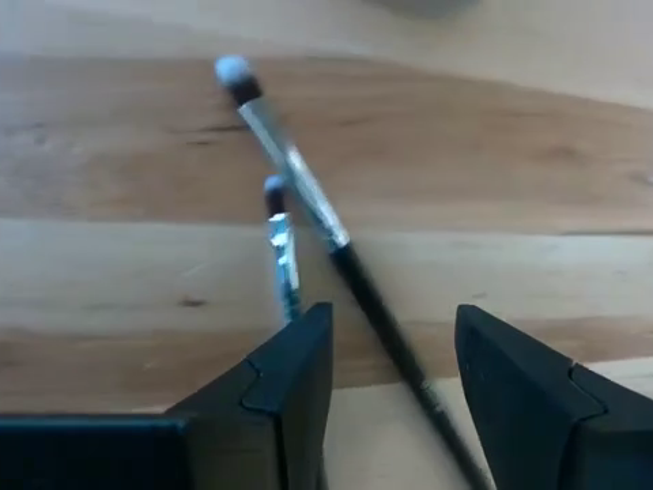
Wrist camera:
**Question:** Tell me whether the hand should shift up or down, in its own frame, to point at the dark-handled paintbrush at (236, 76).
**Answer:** up

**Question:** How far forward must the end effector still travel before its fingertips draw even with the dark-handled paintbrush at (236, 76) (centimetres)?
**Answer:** 1.1

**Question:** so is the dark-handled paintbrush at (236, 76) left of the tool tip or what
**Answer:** yes

